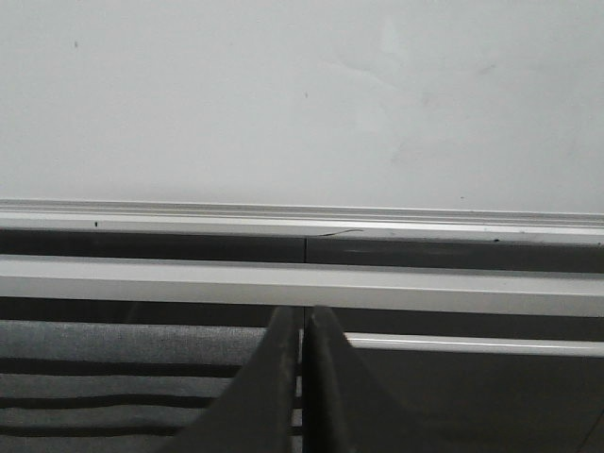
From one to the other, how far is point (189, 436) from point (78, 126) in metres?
0.21

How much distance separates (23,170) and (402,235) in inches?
8.16

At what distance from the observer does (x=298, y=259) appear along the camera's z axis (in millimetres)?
285

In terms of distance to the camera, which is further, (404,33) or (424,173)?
(424,173)

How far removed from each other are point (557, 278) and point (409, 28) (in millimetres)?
180

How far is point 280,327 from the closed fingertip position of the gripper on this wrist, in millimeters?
21

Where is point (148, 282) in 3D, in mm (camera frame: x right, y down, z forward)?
(-94, 46, 285)

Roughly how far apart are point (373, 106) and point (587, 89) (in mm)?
95

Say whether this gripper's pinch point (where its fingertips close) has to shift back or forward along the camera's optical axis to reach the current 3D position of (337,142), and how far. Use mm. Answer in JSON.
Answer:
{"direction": "forward", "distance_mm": 115}

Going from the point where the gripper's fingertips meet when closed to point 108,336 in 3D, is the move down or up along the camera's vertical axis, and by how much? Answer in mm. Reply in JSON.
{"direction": "down", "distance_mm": 55}

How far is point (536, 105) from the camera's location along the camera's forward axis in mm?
215

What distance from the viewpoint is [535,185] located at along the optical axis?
24.0cm

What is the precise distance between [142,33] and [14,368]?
0.903ft

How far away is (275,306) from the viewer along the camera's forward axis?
0.31 metres

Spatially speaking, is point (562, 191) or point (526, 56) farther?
point (562, 191)

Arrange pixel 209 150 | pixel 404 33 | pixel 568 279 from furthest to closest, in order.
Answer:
pixel 568 279 > pixel 209 150 > pixel 404 33

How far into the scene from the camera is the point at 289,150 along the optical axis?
0.773ft

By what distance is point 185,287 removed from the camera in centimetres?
28.9

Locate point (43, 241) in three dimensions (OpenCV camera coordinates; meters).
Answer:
(-0.152, 0.020, 0.277)

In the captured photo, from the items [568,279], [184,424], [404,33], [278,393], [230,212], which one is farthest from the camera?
[184,424]

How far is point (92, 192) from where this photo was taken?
0.839 feet

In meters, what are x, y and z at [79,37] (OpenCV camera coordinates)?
(-0.099, -0.076, 0.208)

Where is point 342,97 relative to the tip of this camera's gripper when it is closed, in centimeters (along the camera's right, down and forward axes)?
(1.9, -8.5, 10.2)

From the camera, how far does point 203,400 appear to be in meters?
0.36

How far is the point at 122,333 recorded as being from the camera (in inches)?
12.56

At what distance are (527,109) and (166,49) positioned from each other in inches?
6.56
